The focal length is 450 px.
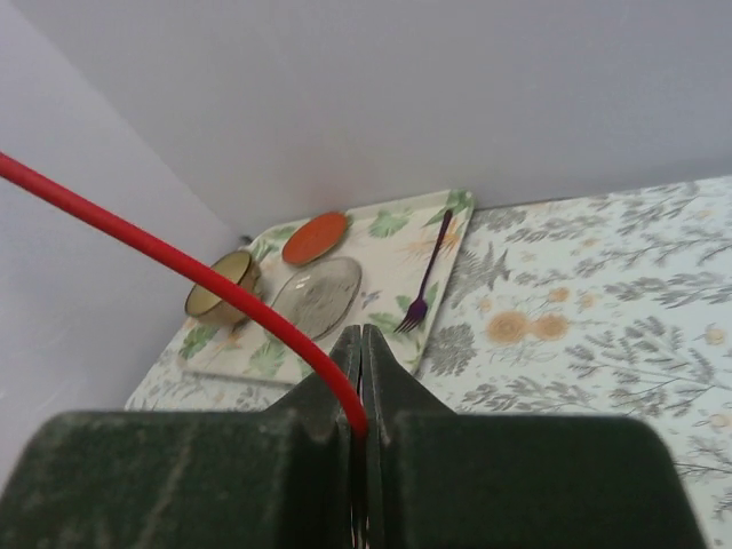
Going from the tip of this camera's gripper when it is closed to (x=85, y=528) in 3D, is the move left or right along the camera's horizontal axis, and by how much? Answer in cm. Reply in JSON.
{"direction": "left", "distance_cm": 1.7}

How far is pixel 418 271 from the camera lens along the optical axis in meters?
0.553

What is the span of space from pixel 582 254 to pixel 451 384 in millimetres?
186

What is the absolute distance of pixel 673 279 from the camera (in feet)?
1.243

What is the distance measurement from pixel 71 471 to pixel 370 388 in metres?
0.065

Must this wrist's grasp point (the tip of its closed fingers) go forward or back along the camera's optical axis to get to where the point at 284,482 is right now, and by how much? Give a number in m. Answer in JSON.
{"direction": "back", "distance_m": 0.115}

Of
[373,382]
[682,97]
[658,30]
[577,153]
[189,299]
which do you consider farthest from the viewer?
[189,299]

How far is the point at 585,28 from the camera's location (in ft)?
1.305

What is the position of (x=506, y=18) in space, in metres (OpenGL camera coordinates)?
(0.132, 0.246, -0.419)

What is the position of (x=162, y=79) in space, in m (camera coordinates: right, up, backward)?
(-0.311, 0.306, -0.680)

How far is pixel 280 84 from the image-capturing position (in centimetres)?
59.6

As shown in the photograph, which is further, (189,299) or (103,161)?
(103,161)

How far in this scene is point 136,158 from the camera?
0.801 m

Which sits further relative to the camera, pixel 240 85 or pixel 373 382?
pixel 240 85

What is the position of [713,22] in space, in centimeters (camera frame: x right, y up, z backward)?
(27.9, 20.7, -35.8)

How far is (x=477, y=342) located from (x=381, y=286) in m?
0.164

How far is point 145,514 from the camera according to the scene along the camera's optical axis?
29 mm

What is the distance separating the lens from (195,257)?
2.897 ft

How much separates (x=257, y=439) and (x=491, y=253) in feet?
1.670

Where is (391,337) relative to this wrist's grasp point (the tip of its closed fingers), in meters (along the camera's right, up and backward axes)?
(0.029, -0.046, -0.350)

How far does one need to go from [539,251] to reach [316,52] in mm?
349

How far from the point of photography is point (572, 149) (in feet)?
1.610

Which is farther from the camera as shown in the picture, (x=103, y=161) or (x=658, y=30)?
(x=103, y=161)

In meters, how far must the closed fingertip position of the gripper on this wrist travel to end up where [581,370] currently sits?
0.289

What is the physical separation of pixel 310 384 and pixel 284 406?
0.53 inches

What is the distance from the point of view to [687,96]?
0.405 m

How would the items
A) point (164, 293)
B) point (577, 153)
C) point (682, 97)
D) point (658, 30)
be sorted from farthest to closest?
point (164, 293), point (577, 153), point (682, 97), point (658, 30)
